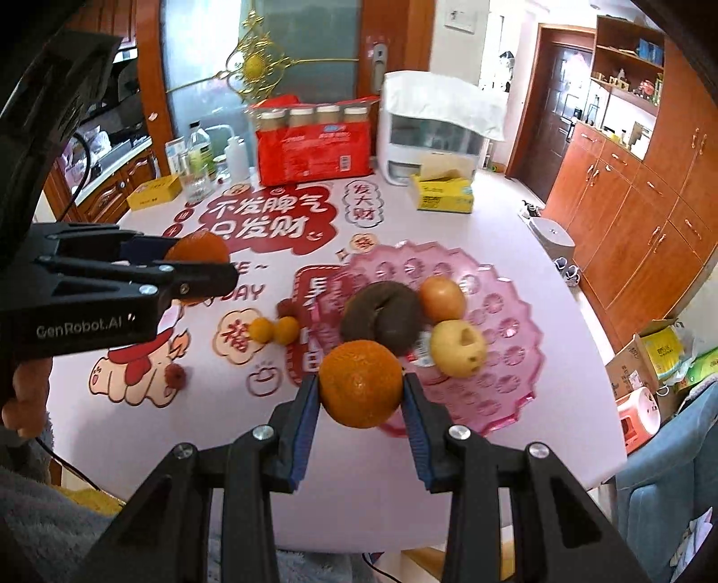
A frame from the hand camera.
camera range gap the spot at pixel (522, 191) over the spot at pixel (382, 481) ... 221 cm
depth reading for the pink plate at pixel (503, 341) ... 32 cm
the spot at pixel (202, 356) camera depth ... 33 cm
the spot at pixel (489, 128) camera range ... 49 cm
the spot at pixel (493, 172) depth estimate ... 270 cm
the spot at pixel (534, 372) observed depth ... 26 cm
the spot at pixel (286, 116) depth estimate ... 51 cm
